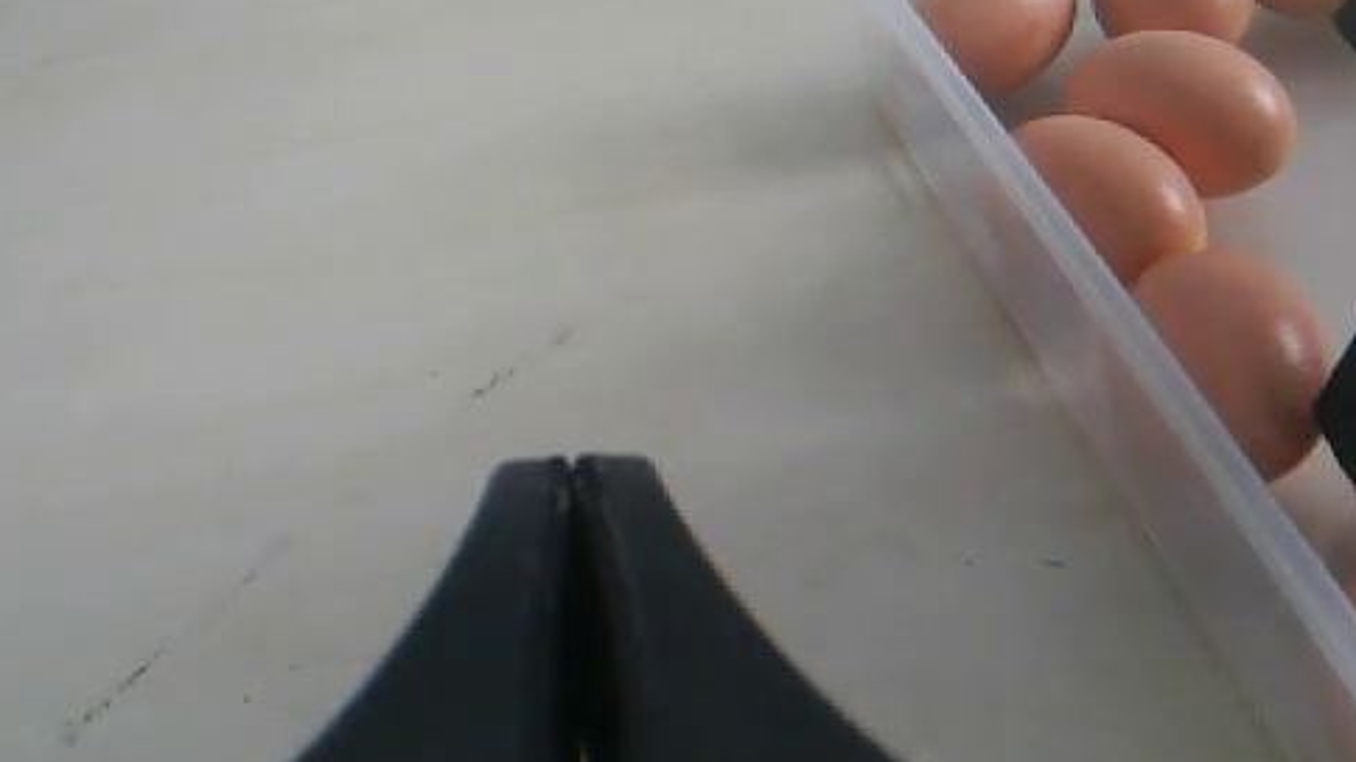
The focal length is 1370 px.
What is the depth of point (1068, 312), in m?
0.306
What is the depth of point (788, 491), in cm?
31.8
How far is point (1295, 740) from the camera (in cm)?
24.6
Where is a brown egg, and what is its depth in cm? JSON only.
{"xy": [1239, 326], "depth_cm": 28.2}
